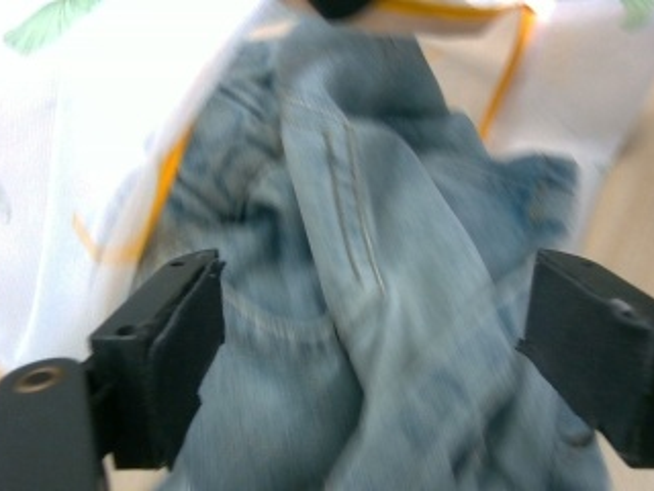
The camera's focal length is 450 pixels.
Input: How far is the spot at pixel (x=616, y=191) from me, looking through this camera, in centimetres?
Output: 26.6 centimetres
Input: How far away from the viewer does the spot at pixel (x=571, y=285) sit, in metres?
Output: 0.081 metres
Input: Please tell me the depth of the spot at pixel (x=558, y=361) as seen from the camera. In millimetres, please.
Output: 86 millimetres
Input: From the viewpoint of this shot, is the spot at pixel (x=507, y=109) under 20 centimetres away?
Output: No
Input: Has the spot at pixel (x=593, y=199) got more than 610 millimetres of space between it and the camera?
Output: No
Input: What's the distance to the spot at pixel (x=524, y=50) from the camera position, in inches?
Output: 13.1 inches
